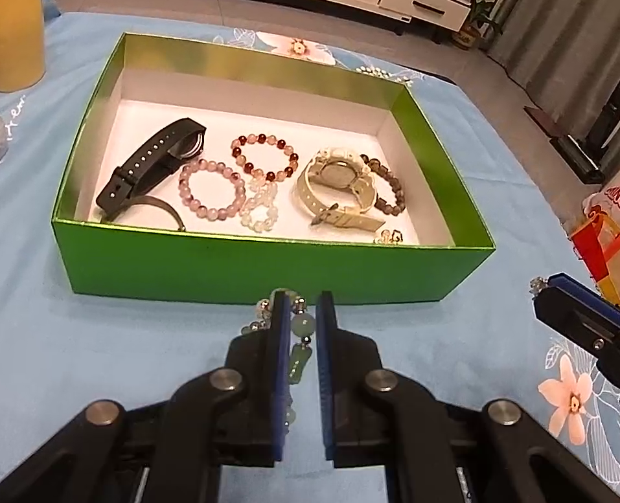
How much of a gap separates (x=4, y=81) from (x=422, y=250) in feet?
1.287

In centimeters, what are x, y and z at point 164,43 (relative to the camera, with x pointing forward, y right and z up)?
(28.3, -12.2, 17.0)

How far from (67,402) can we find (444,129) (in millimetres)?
503

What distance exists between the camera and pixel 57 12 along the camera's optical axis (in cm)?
35.3

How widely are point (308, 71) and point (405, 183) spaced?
0.138 m

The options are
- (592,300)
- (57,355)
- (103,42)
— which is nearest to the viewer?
(592,300)

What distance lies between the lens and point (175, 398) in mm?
77

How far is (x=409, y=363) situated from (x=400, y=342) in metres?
0.017

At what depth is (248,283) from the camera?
23.2 cm

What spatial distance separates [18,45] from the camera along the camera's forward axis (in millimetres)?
254

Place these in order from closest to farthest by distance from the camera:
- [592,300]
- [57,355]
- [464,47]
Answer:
[592,300]
[57,355]
[464,47]

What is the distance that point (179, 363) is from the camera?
218 mm

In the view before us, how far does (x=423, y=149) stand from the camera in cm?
33.8

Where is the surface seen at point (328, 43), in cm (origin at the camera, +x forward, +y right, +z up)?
(157.6, 8.7, 90.9)

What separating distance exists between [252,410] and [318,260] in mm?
146

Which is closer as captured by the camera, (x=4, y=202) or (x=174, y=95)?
(x=4, y=202)

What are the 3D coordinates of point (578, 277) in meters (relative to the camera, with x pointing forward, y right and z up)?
(0.407, 0.326, -0.042)

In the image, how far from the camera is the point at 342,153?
31.2 cm

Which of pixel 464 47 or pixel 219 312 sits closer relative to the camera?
pixel 219 312

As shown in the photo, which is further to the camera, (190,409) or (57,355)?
(57,355)

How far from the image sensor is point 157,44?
0.282m

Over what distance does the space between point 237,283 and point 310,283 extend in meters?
0.045

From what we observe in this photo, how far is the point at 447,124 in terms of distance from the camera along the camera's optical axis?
505 millimetres
